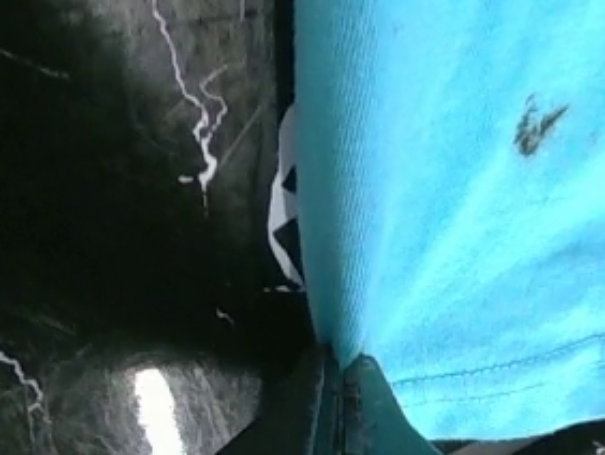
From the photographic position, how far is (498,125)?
13.7cm

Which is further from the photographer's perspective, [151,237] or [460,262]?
[460,262]

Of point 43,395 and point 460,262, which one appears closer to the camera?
point 43,395

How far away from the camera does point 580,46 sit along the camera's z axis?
138 millimetres

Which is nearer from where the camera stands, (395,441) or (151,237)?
(395,441)

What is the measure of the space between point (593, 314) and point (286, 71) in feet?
0.282

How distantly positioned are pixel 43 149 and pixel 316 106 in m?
0.037

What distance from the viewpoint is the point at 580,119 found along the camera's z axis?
0.145m

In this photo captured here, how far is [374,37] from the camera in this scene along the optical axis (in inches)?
4.54

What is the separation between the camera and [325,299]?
0.136m

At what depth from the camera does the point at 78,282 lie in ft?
0.391

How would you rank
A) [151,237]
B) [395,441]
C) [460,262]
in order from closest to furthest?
[395,441] < [151,237] < [460,262]

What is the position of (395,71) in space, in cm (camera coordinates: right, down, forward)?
(1.3, -2.2, 12.0)

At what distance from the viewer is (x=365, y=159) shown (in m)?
0.124

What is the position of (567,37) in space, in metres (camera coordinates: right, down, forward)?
(0.043, -0.031, 0.136)

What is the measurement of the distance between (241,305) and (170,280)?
0.014 meters

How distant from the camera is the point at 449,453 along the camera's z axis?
195mm

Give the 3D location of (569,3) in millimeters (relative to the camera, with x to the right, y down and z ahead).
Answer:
(43, -36, 133)

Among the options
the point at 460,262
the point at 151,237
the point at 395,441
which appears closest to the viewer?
the point at 395,441

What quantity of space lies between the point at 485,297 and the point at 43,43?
0.091 m

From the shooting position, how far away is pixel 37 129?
0.106m
